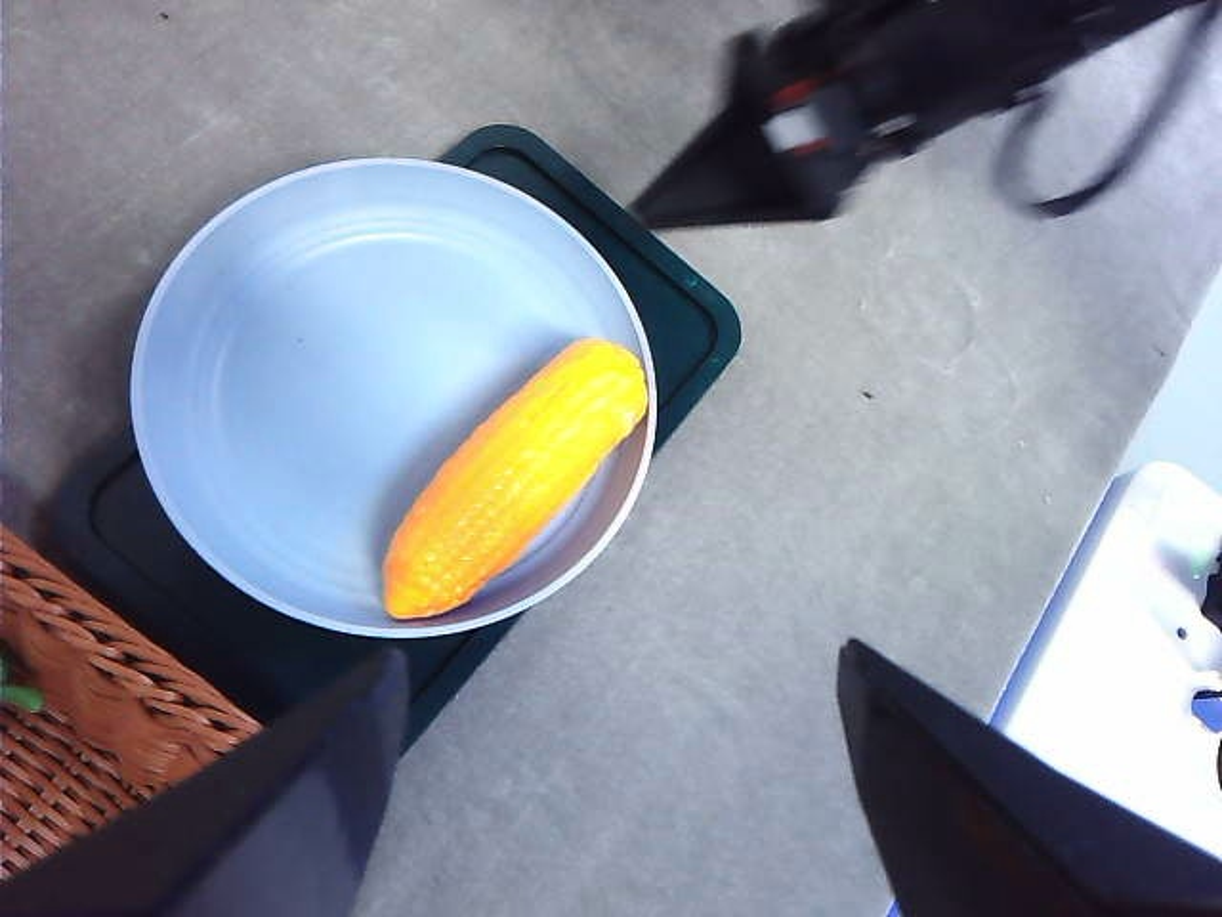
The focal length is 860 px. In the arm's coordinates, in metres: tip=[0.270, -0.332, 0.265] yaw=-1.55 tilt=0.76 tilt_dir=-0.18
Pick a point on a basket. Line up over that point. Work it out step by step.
Basket: pixel (128, 725)
Spot straight below the gripper: (516, 760)
Offset right in the picture ≈ -0.132 m
Offset up in the picture ≈ 0.009 m
Picture right, in the arm's axes = (cos(yaw), sin(yaw)) = (cos(-1.55), sin(-1.55)) = (0.021, -1.000)
Picture up, in the arm's axes = (-sin(yaw), cos(yaw)) = (1.000, 0.021)
Move = offset right * picture right + offset up * picture up = -0.132 * (0.021, -1.000) + 0.009 * (1.000, 0.021) = (0.006, 0.132) m
Goal = tip + move = (0.270, -0.332) + (0.006, 0.132) = (0.276, -0.200) m
Distance to move = sqrt(0.006^2 + 0.132^2) = 0.132 m
Lined up before the move (within 0.02 m)? 0.132 >= 0.02, so no
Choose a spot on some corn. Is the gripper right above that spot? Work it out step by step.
Corn: pixel (527, 459)
Spot straight below the gripper: (516, 760)
Offset right in the picture ≈ -0.004 m
Offset up in the picture ≈ 0.107 m
Picture right, in the arm's axes = (cos(yaw), sin(yaw)) = (cos(-1.55), sin(-1.55)) = (0.021, -1.000)
Picture up, in the arm's axes = (-sin(yaw), cos(yaw)) = (1.000, 0.021)
Move = offset right * picture right + offset up * picture up = -0.004 * (0.021, -1.000) + 0.107 * (1.000, 0.021) = (0.107, 0.006) m
Goal = tip + move = (0.270, -0.332) + (0.107, 0.006) = (0.377, -0.326) m
Distance to move = sqrt(0.107^2 + 0.006^2) = 0.107 m
Lined up (within 0.02 m)? 0.107 >= 0.02, so no
